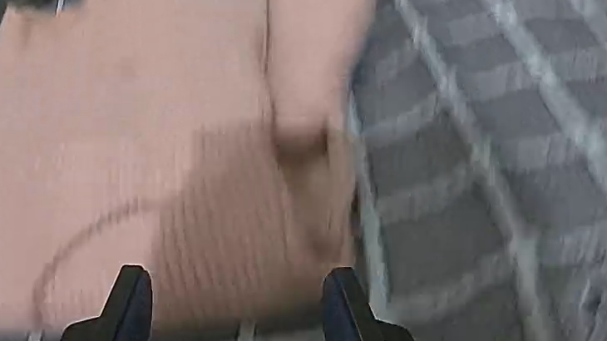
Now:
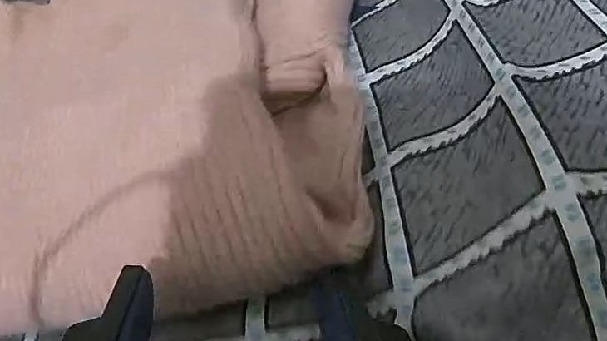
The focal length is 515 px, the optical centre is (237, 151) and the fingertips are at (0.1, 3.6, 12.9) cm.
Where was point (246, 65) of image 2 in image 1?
[256, 110]
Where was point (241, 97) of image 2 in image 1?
[250, 138]
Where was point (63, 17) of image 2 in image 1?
[73, 35]
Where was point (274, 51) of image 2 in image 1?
[283, 101]
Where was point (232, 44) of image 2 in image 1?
[244, 89]
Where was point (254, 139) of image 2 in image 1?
[258, 179]
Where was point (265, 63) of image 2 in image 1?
[274, 110]
